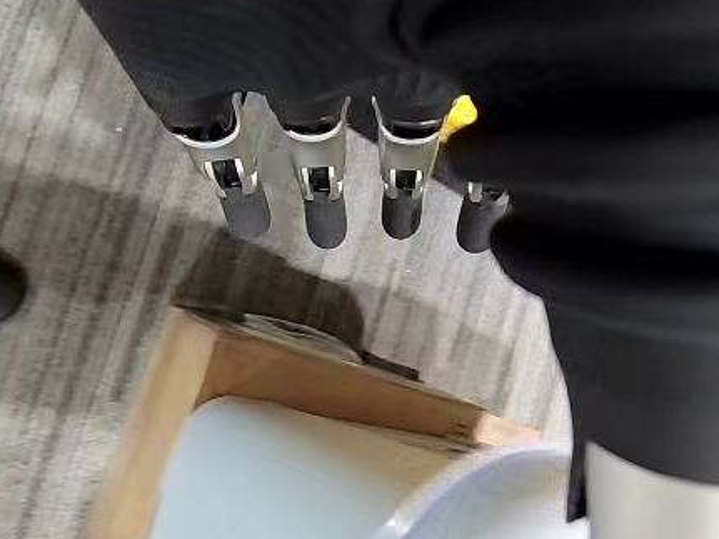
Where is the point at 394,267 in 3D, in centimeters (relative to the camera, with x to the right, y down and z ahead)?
(4.5, -0.1, 68.5)

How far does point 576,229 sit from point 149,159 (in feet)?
1.77

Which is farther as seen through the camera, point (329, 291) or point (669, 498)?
point (329, 291)

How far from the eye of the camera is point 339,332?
64.1 centimetres

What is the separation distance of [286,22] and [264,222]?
0.11 metres

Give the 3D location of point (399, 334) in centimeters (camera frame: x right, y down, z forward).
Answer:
(5.3, 8.7, 68.7)

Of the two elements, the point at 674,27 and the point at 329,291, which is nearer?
the point at 674,27

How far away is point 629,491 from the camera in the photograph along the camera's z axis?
0.06 metres

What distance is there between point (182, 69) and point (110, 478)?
49.8 cm

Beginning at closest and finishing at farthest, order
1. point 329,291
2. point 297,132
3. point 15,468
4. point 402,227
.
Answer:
1. point 297,132
2. point 402,227
3. point 15,468
4. point 329,291

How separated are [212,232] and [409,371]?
1.030 feet

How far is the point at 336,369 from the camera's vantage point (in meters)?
0.42

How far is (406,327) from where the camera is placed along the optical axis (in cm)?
69.3

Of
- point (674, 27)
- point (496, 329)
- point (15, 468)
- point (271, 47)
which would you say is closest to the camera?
point (674, 27)

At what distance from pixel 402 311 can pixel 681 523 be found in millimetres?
634

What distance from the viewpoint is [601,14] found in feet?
0.16

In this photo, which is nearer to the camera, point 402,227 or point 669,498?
point 669,498

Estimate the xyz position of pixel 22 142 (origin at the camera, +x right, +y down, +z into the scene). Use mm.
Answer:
(-302, -111, 486)

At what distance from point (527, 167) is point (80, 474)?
0.56 metres

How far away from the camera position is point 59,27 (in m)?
0.51

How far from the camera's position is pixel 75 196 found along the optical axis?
502 millimetres

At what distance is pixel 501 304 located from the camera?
785mm

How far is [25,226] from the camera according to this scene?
482mm
